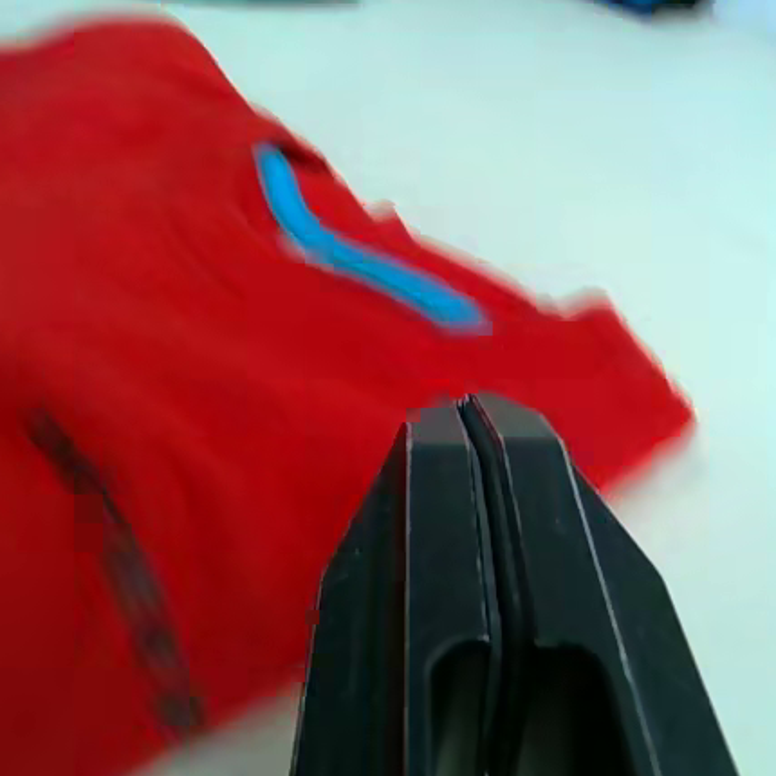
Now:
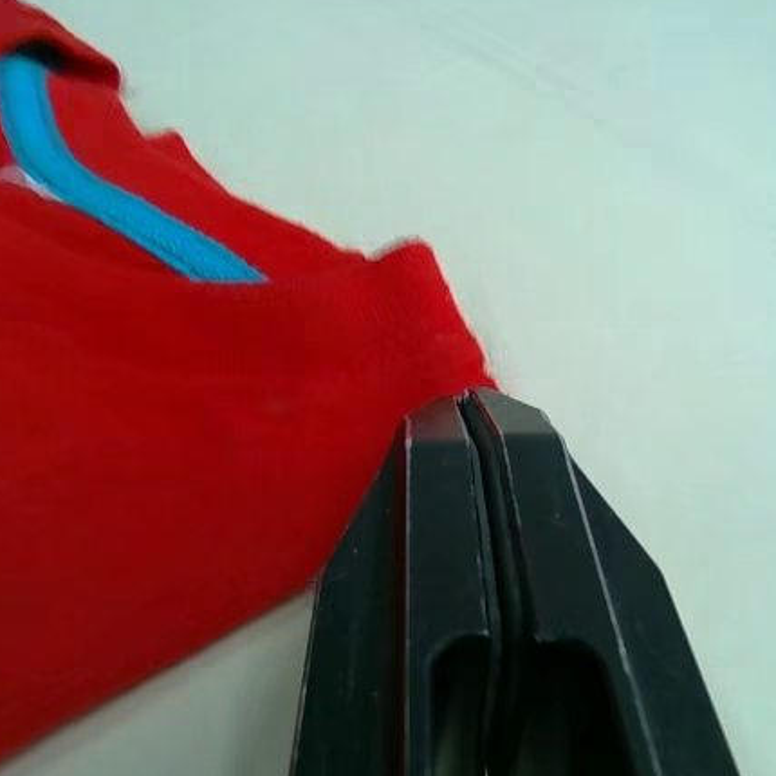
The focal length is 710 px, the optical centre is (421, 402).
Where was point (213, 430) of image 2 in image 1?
hidden
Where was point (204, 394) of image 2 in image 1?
hidden
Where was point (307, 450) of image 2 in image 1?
hidden
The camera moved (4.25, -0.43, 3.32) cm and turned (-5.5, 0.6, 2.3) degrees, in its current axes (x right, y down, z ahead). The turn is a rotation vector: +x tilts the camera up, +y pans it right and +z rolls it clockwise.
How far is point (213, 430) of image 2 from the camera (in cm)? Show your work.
Match in image 1: hidden, so can't triangulate
Depth ≈ 10.6 cm
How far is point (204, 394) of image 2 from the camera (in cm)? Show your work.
Match in image 1: hidden, so can't triangulate
Depth ≈ 11.2 cm
